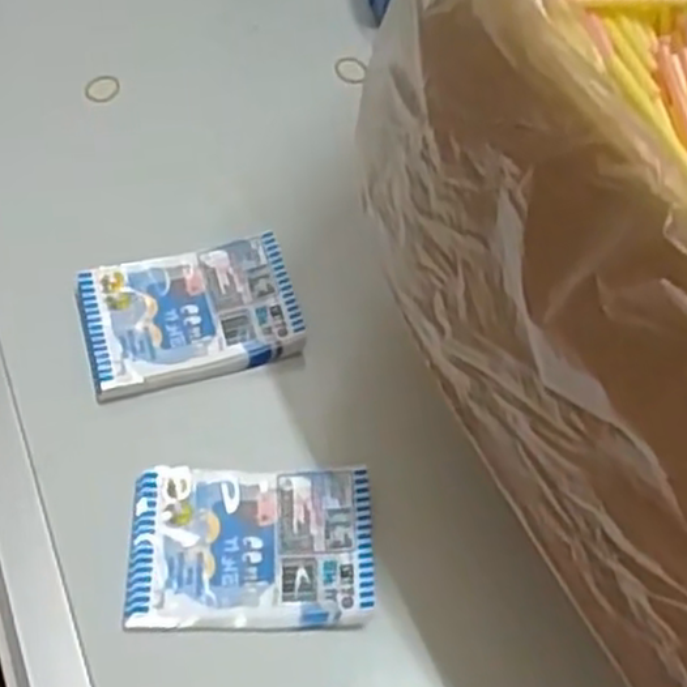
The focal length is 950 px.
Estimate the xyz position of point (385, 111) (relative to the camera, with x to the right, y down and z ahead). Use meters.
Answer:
(0.015, -0.083, 0.336)

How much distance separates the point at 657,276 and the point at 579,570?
0.110 metres

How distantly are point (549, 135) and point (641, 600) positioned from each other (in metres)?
0.138

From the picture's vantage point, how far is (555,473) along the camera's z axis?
303 mm

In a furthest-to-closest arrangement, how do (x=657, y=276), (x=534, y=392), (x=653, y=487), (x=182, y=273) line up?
(x=182, y=273)
(x=534, y=392)
(x=653, y=487)
(x=657, y=276)

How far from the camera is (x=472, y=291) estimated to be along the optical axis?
12.30 inches

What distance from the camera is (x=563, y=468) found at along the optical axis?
29.9 cm

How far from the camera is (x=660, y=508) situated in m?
0.266

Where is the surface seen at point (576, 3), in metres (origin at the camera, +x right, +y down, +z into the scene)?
(0.075, -0.109, 0.299)

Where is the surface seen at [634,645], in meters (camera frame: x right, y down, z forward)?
(0.087, 0.091, 0.290)

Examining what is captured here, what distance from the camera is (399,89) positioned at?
325 millimetres

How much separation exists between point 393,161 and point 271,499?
184 millimetres

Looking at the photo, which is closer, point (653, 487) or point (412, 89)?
point (653, 487)

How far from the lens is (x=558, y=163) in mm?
257

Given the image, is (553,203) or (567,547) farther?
(567,547)

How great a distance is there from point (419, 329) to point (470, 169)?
83 mm

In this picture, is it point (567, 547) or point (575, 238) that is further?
point (567, 547)

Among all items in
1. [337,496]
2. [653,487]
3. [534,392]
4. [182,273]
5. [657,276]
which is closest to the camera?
[657,276]

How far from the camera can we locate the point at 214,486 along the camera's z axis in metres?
0.442

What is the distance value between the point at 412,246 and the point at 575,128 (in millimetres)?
93

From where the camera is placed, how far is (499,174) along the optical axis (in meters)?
0.276

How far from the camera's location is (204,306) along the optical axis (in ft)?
1.588
